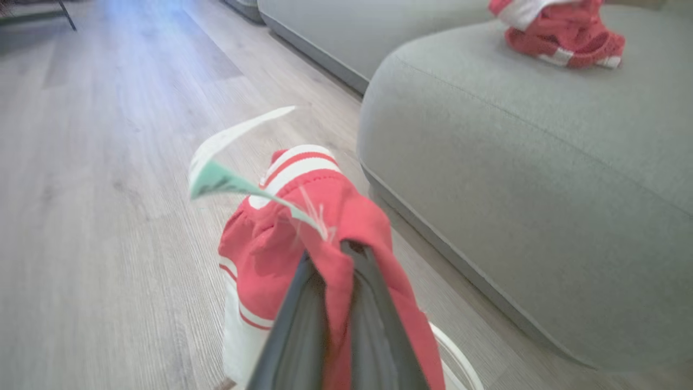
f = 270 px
Prompt: Would you say the point at [354, 39] is behind the point at [555, 285], depth-wise, from the camera's view? True or false?
Response: True

Prompt: Depth reading at the point at [55, 62], in centimetres? Tell me briefly.
Response: Looks like 115.6 centimeters.

Prompt: In terms of distance from the camera, does the point at [332, 110] exceed the point at [193, 262]? True or false?
Response: True

Prompt: Say the depth of the point at [199, 34]. Measure in centimetres. Answer in a sentence.
Response: It's 143.1 centimeters away.

